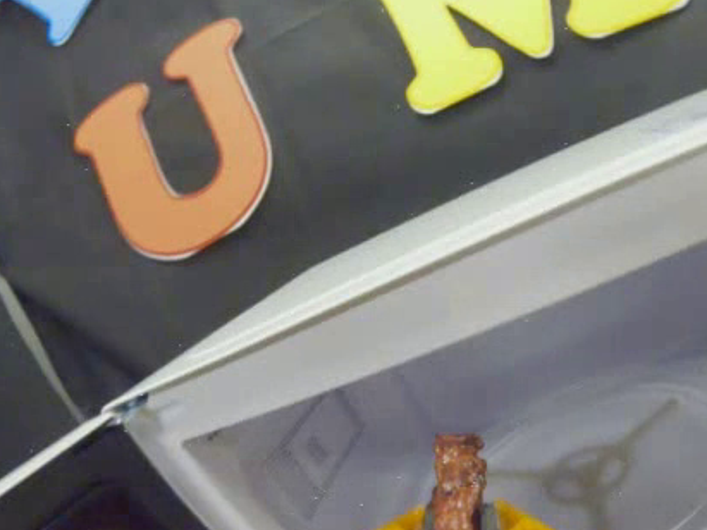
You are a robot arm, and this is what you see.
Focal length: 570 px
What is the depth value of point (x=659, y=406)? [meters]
0.335 m
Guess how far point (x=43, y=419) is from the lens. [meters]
0.719 m
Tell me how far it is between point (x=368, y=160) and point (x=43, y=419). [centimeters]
63.8 cm
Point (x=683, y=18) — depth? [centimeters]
46.7 cm
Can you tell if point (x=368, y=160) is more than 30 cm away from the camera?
Yep
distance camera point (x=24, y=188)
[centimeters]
70.0 cm
